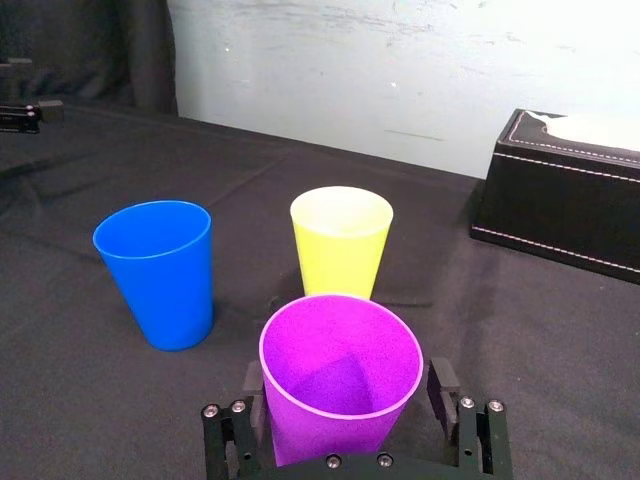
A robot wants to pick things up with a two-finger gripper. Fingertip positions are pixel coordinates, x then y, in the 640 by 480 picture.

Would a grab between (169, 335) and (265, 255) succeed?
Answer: No

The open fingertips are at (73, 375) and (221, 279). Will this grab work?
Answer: No

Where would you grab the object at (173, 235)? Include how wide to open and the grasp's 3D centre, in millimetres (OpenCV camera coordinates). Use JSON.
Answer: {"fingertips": [[87, 285], [232, 251]], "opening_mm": 86, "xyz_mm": [-99, 13, 243]}

